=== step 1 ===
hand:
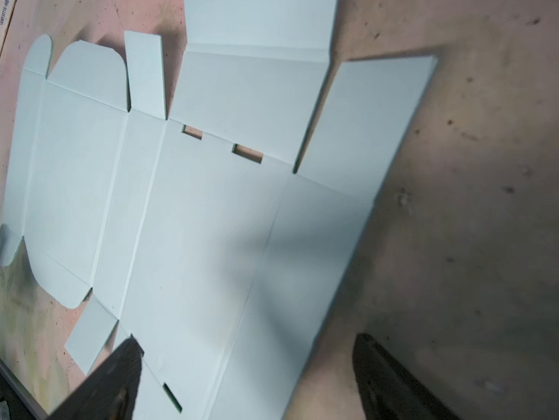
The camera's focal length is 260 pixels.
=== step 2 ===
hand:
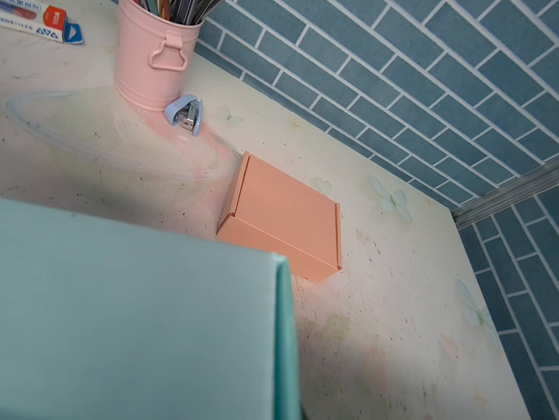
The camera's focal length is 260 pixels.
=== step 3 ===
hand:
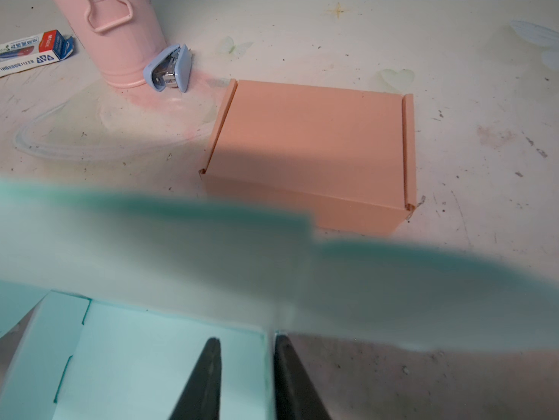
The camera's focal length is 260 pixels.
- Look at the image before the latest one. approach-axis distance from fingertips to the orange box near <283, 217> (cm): 21
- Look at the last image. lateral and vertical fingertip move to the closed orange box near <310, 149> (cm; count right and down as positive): [+5, -3]
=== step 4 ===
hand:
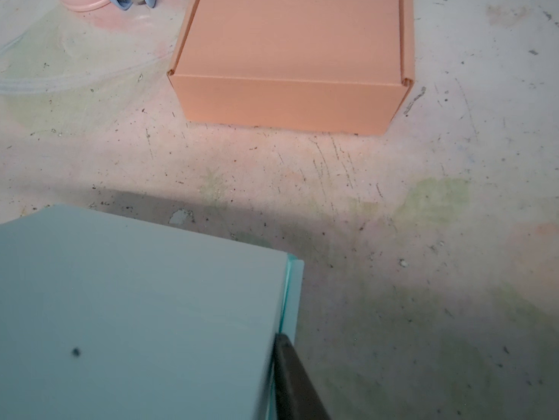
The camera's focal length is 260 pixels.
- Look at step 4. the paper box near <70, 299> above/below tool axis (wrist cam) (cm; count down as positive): -1
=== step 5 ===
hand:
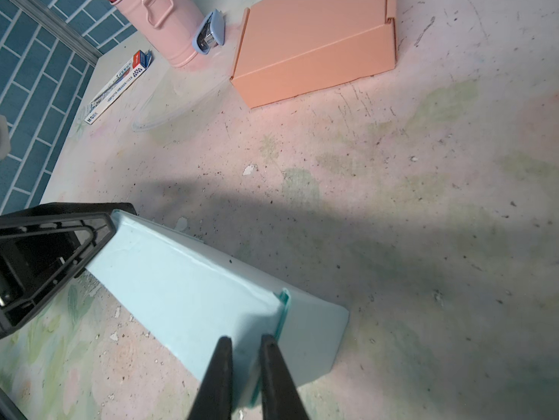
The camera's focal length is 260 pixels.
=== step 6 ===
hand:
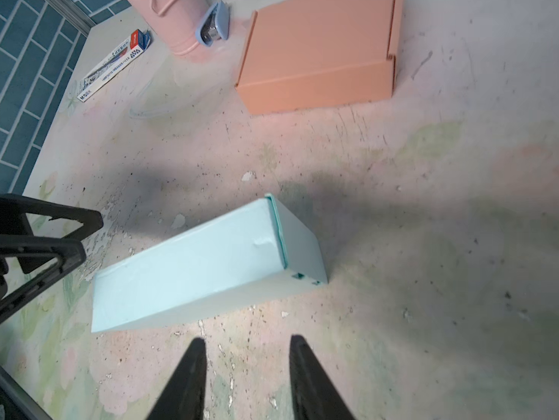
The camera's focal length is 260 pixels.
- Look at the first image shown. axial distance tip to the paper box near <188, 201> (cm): 7
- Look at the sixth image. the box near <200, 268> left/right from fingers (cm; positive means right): -2
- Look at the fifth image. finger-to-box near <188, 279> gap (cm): 4
